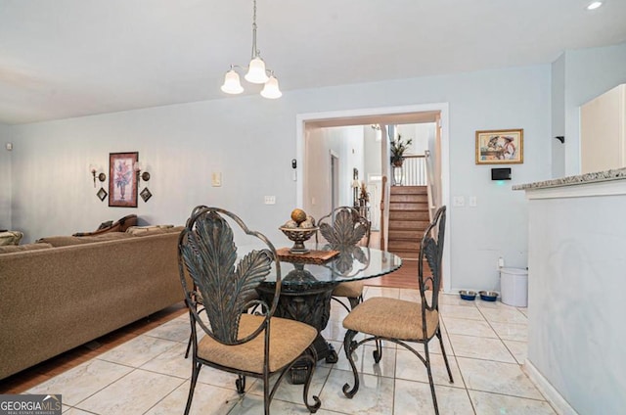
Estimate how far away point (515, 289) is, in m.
3.129
